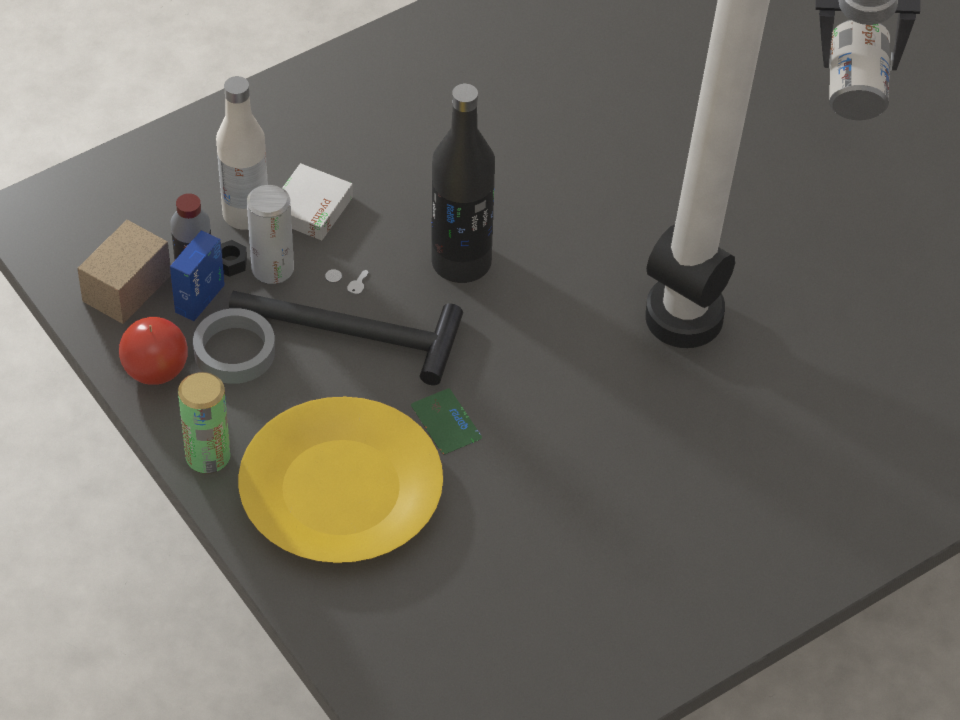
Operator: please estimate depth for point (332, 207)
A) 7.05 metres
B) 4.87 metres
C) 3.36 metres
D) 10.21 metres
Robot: C
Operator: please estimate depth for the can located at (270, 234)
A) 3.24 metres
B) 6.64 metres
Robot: A
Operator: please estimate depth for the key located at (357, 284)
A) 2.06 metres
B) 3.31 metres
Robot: B
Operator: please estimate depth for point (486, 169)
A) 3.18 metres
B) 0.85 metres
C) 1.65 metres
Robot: A
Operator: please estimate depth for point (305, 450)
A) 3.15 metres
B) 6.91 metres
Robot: A
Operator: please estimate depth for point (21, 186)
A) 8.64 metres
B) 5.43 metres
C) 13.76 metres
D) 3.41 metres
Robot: D
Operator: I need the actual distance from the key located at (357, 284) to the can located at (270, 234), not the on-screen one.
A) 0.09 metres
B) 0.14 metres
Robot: B
